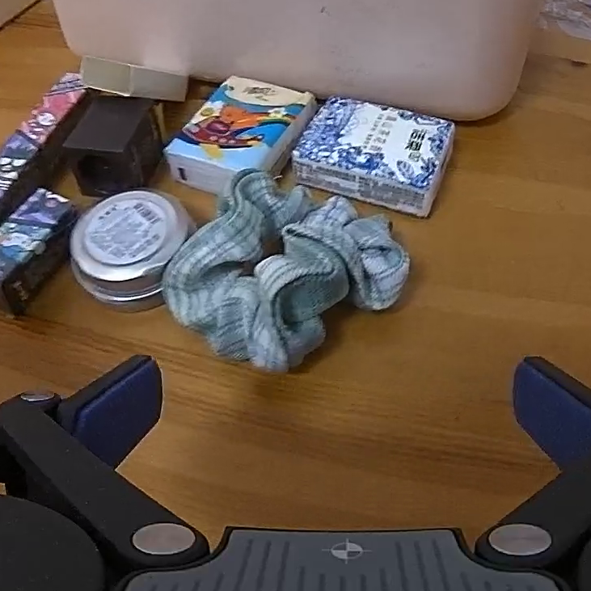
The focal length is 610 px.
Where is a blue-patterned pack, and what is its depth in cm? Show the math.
Pixel: (376, 154)
Edge pixels: (301, 136), (444, 171)
Span in the image = sqrt((444 - 301)^2 + (171 - 136)^2) = 147 px
Actual span: about 6.6 cm
Depth = focal length * actual span / span in the image = 610 * 6.6 / 147 = 27.4 cm
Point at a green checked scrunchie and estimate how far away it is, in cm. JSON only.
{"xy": [283, 275], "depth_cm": 19.2}
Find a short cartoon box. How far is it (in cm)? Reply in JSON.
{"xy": [24, 251], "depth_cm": 22.2}
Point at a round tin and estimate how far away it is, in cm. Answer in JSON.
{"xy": [131, 246], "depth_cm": 22.8}
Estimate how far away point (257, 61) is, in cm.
29.9
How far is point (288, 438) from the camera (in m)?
0.20
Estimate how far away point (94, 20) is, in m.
0.31
